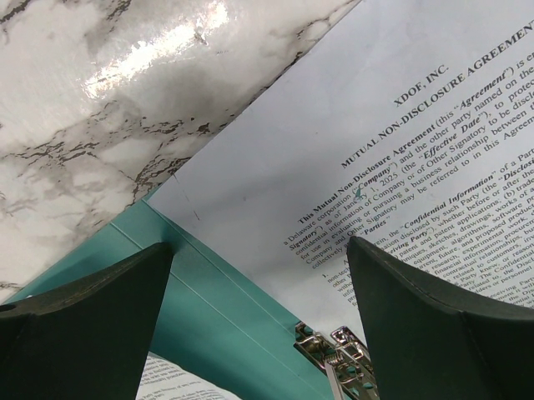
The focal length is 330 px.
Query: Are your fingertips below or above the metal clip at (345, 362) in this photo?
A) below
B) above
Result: B
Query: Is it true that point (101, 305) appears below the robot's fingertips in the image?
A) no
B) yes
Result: B
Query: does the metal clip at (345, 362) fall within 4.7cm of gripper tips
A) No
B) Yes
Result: A
